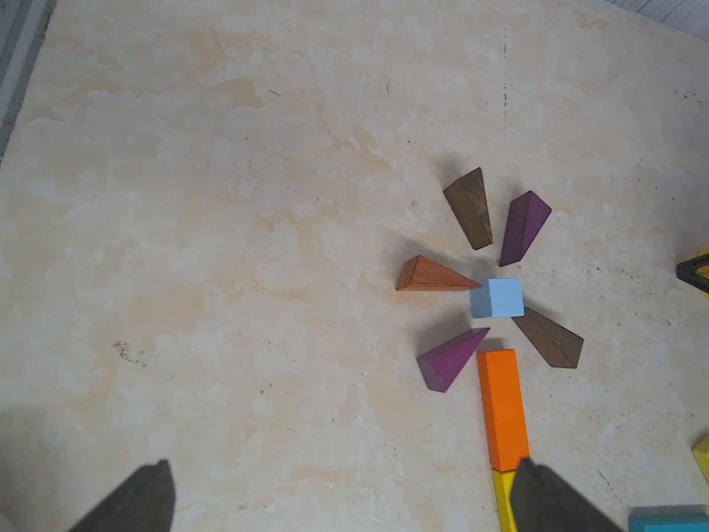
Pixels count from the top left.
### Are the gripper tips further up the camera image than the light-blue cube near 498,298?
No.

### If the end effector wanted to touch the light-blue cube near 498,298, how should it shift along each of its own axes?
The fingertips will meet the light-blue cube near 498,298 after a gripper-frame move of 13.5 centimeters right, 7.7 centimeters down and 20.1 centimeters forward.

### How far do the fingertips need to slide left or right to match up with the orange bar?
The sideways correction needed to align the end effector with the orange bar is 13.9 centimeters right.

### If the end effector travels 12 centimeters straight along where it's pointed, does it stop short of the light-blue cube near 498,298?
yes

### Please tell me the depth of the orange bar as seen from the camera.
The orange bar lies at roughly 31.3 centimeters from the camera.

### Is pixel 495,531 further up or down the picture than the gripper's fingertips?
In the picture, pixel 495,531 appears further down.

